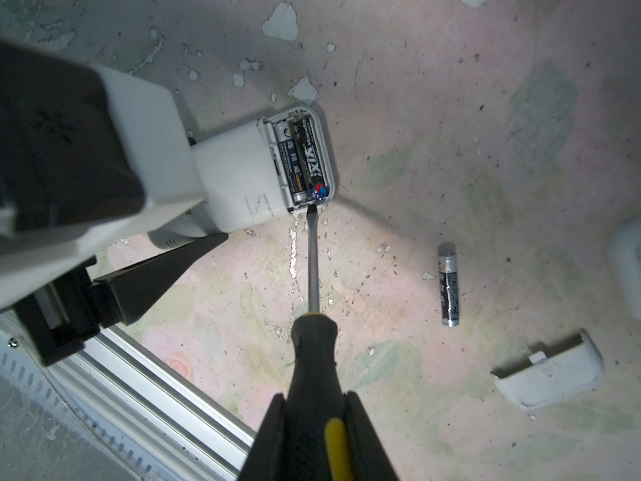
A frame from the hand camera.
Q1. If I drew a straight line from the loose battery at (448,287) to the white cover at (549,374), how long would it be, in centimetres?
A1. Looks like 7.7 cm.

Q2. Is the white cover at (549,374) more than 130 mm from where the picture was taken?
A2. Yep

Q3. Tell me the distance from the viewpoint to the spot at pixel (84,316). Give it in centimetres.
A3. Approximately 11.4 cm.

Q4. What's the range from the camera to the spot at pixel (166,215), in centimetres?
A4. 7.5 cm or so.

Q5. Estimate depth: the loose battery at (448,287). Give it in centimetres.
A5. That's 16.2 cm.

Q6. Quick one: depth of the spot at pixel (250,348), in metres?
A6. Around 0.206 m.

